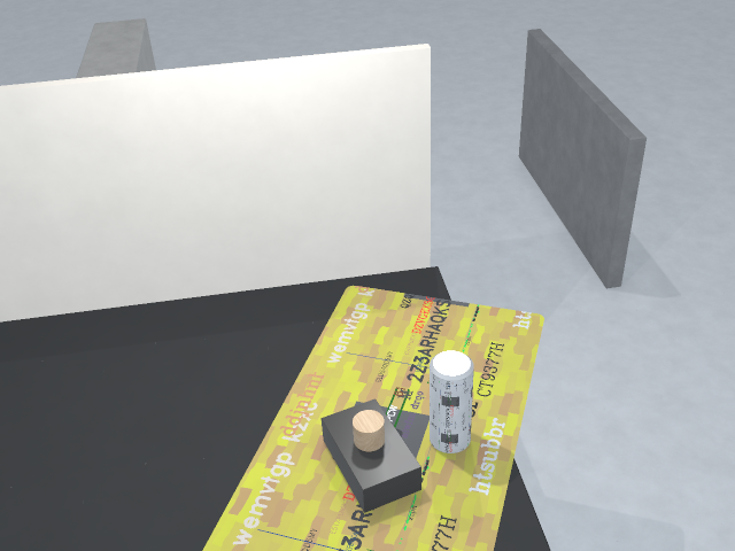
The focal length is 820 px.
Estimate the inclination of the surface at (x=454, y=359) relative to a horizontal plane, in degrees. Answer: 0
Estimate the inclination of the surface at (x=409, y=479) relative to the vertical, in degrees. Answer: 1
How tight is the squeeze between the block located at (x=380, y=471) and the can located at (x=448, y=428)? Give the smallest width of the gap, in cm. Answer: 4.4
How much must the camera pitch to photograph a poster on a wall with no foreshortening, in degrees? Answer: 36
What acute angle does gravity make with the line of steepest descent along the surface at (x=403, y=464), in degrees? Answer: 90
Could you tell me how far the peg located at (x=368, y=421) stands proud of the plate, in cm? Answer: 3.3
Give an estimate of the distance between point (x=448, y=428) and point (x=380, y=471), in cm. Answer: 10.3
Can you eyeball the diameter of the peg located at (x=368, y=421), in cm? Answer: 3.8
